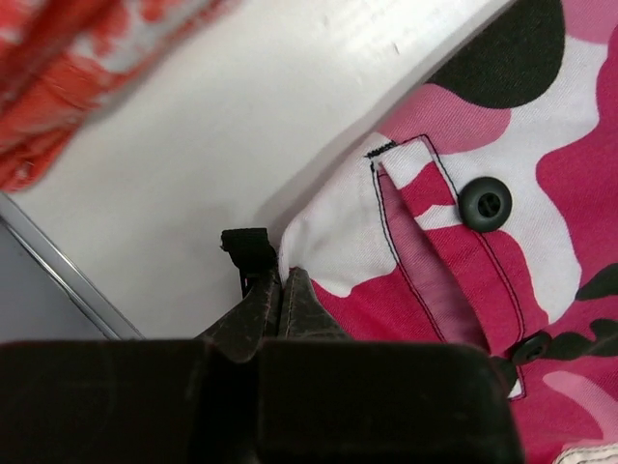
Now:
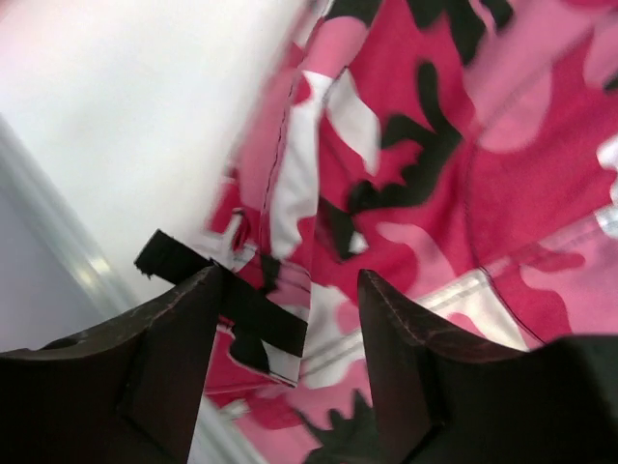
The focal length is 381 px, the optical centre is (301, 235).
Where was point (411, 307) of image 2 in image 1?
on the gripper
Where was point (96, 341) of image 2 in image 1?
on the gripper
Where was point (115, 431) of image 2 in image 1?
on the gripper
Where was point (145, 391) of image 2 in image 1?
on the gripper
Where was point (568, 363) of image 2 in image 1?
on the gripper
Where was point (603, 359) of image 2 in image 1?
on the gripper
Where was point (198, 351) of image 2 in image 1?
on the gripper
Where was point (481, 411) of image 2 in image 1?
on the gripper
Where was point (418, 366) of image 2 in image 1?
on the gripper
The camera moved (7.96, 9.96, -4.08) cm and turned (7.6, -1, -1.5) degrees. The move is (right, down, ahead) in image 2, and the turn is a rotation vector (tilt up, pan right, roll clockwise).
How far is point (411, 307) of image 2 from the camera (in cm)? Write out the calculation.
Same point in image 1: it moves with the camera, so can't triangulate
Depth ≈ 9.9 cm
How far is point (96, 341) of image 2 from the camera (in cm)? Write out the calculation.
Same point in image 1: it moves with the camera, so can't triangulate
Depth ≈ 7.6 cm
